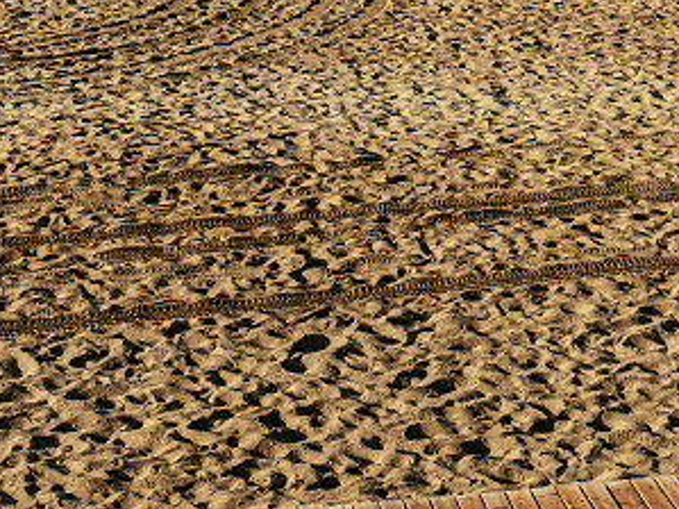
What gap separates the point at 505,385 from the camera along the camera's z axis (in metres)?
4.99

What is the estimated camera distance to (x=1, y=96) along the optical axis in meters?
8.56

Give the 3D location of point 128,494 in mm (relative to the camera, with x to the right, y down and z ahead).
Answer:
(-666, 759, 4408)

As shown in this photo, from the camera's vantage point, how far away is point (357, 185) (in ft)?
22.9

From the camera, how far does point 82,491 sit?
4432 mm

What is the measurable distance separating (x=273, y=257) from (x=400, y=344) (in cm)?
104

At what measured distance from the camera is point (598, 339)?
5305mm

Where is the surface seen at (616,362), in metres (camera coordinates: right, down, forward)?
(1.07, 0.42, 5.12)

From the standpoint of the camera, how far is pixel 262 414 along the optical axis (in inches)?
191

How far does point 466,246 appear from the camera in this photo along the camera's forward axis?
244 inches

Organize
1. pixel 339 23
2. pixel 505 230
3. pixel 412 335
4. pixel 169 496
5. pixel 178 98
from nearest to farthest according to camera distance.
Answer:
pixel 169 496 < pixel 412 335 < pixel 505 230 < pixel 178 98 < pixel 339 23

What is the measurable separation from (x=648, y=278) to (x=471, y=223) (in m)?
1.00

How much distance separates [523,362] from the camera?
514cm

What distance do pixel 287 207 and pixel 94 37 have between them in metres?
3.88

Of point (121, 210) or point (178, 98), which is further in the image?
point (178, 98)

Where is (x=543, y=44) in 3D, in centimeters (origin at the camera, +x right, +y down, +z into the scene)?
(150, -155, 968)

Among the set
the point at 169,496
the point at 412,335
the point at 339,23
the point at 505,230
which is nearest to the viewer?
the point at 169,496

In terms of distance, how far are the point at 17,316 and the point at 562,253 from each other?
7.85ft

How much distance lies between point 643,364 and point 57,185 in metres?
3.35

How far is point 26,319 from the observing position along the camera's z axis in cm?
562

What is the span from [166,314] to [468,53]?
4.48 m

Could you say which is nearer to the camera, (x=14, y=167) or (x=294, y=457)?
(x=294, y=457)

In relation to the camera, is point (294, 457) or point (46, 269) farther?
point (46, 269)
